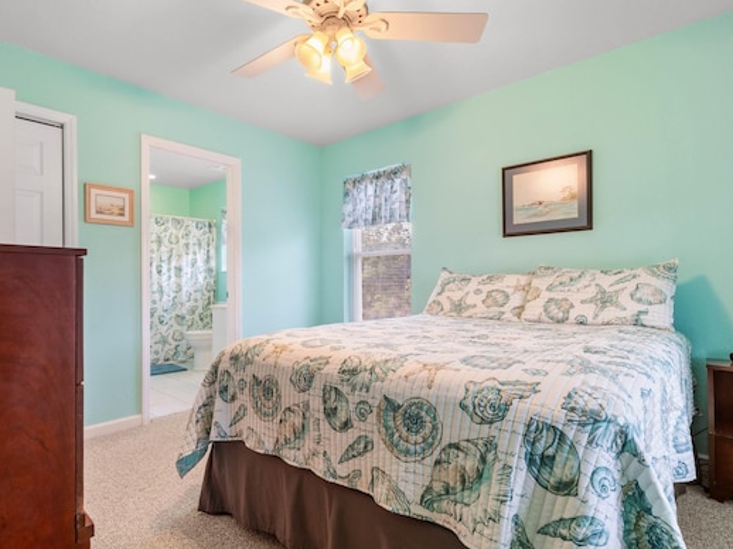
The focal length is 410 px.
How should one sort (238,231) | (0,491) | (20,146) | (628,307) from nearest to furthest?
(0,491) → (628,307) → (20,146) → (238,231)

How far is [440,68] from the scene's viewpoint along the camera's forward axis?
2832 mm

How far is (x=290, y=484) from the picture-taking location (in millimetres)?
1507

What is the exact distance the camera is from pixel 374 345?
1.50 meters

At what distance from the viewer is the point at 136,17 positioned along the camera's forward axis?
2389mm

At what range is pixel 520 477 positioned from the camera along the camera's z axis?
897mm

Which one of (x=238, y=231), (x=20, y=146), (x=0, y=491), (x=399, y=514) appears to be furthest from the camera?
(x=238, y=231)

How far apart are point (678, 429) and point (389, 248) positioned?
9.24 feet

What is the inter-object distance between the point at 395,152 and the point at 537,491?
3.31m

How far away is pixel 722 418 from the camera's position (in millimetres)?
1929

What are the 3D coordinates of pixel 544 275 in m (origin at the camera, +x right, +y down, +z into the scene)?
(1.15, 0.01, 2.58)

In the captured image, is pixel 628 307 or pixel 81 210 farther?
pixel 81 210

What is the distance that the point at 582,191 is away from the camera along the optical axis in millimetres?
2665

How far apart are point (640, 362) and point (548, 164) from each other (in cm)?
195

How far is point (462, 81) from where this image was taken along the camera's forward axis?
3.00 m

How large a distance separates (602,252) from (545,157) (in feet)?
2.55

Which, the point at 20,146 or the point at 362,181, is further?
the point at 362,181

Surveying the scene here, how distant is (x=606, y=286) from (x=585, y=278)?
149 millimetres

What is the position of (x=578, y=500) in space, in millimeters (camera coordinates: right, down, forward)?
(435, 463, 803)

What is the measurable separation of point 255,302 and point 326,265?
2.87 feet

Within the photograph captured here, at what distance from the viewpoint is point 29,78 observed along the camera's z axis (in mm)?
2731

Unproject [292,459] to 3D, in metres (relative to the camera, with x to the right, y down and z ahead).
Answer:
(-0.25, 0.65, 1.44)

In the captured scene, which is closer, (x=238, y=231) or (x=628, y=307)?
(x=628, y=307)
